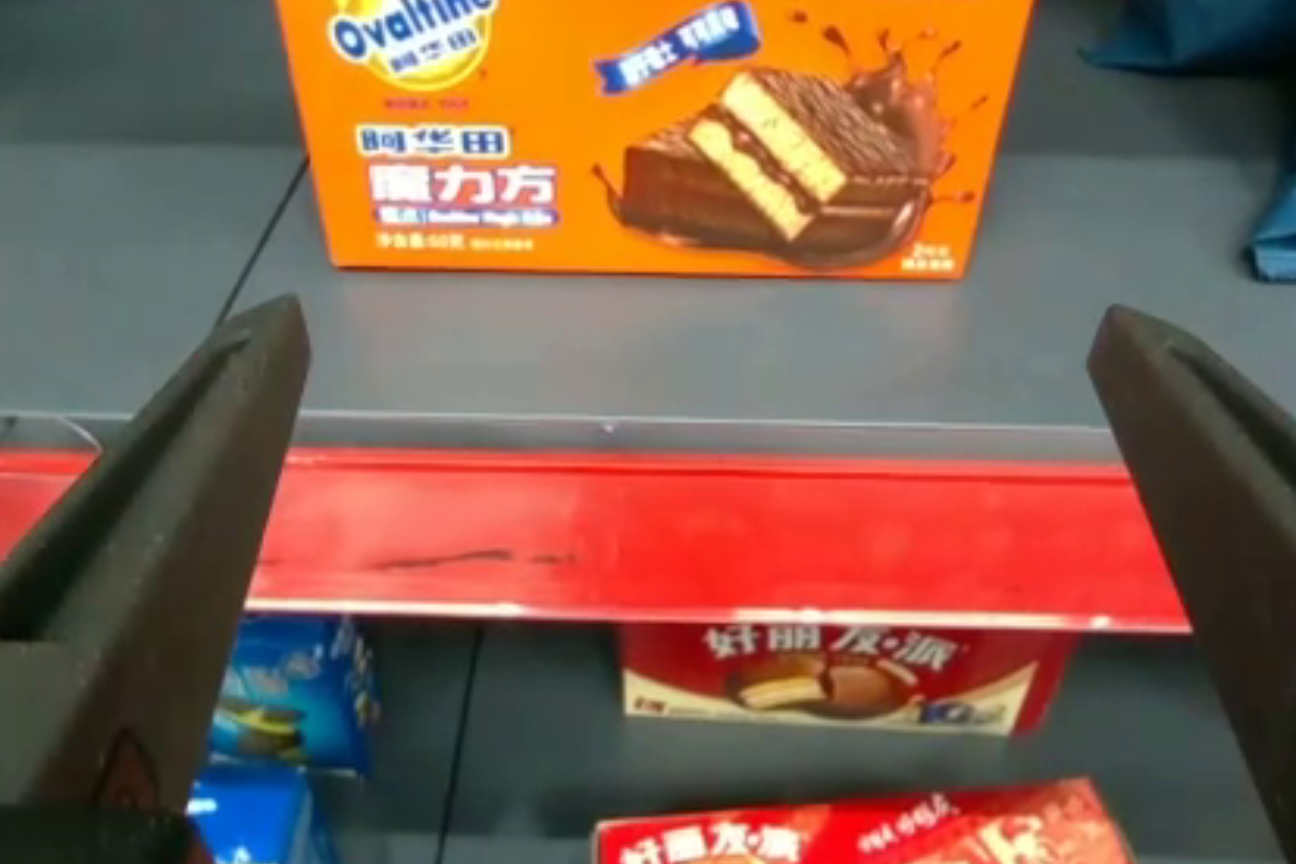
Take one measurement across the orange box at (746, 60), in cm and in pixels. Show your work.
True size ≈ 17.0 cm
Opposite edges: (290, 53), (1016, 65)
Apparent size = sqrt((1016 - 290)^2 + (65 - 53)^2) = 726 px
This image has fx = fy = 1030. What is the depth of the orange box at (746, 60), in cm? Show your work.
Distance from the camera = focal length * true size / apparent size = 1030 * 17.0 / 726 = 24.1 cm
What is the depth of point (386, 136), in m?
0.26
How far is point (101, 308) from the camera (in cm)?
27.3
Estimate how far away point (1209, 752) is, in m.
0.60
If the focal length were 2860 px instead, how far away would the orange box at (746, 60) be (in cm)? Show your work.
Distance from the camera = focal length * true size / apparent size = 2860 * 17.0 / 726 = 67.0 cm
